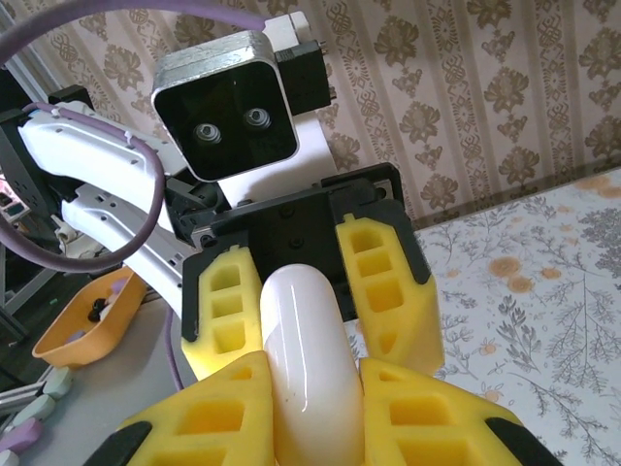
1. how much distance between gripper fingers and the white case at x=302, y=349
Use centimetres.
1.7 centimetres
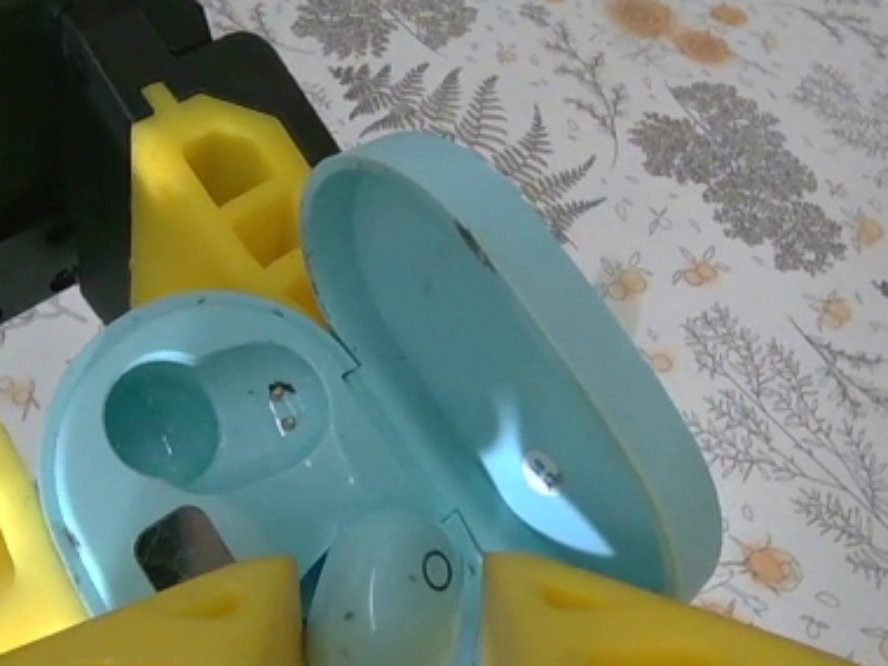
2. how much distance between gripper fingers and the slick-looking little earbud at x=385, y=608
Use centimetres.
0.4 centimetres
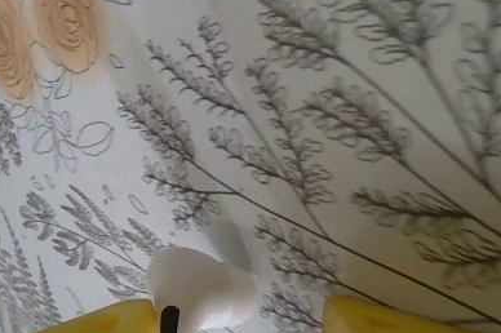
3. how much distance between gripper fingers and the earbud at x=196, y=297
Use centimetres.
1.0 centimetres
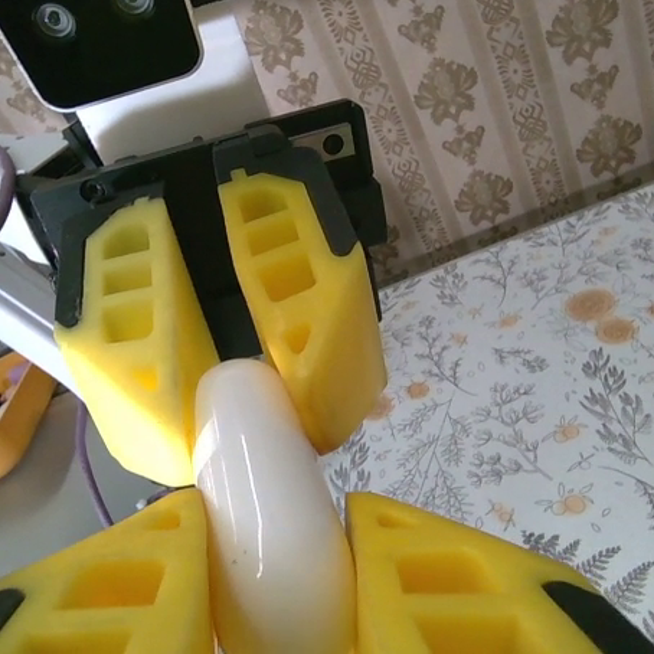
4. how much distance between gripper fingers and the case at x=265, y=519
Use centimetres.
1.8 centimetres
